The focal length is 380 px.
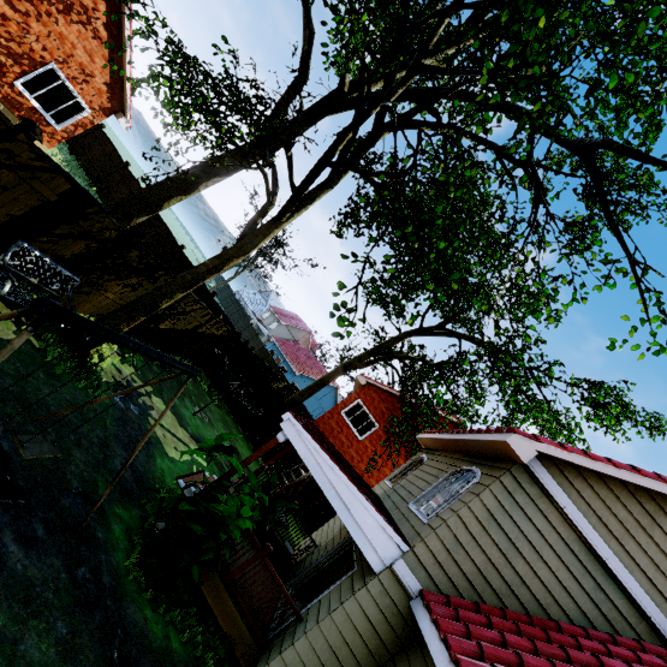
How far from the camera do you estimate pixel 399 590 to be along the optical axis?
6.64m

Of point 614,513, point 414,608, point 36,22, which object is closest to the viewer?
point 414,608

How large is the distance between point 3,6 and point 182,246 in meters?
11.0

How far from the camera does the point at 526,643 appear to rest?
5307 mm

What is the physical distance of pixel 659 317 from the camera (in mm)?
8173

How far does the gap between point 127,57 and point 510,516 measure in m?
17.5

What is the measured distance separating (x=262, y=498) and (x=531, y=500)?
4892mm

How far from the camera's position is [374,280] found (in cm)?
442

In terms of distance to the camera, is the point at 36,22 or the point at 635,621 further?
the point at 36,22

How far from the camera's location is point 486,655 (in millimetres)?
4787

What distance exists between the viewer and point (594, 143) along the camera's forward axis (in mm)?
9114

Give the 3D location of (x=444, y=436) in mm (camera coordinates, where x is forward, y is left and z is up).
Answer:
(11255, -3199, -3000)

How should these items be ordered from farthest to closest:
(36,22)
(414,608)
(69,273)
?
(36,22) > (69,273) > (414,608)

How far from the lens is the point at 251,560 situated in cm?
731

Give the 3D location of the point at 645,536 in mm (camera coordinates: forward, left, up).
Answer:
(6789, -5413, -3522)

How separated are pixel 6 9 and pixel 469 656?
1791 cm

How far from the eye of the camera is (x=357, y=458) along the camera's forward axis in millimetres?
22499

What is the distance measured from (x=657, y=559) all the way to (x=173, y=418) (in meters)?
11.2

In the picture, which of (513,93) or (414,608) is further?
(414,608)

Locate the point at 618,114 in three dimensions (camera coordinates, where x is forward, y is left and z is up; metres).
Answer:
(12.15, -8.98, 6.91)

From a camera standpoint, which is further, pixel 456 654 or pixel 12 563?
pixel 456 654

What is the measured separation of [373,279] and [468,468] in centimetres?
621

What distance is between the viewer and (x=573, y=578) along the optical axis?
6.65 metres
